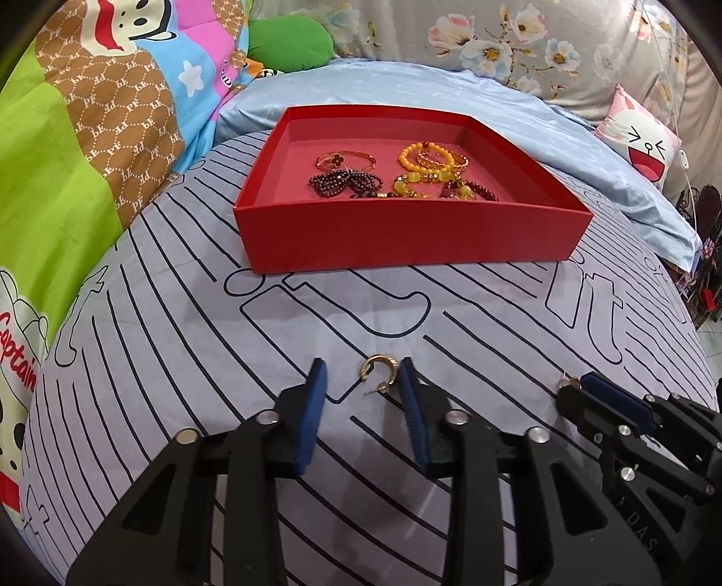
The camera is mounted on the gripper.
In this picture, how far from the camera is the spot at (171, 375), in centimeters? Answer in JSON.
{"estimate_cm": 12}

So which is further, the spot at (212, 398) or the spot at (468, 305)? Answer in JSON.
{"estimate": "spot at (468, 305)"}

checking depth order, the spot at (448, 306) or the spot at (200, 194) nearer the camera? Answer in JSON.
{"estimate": "spot at (448, 306)"}

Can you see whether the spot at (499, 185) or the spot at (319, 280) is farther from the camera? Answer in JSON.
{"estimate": "spot at (499, 185)"}

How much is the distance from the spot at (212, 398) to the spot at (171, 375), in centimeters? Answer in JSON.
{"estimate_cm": 3}

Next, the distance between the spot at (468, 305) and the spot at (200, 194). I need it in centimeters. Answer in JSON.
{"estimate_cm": 25}

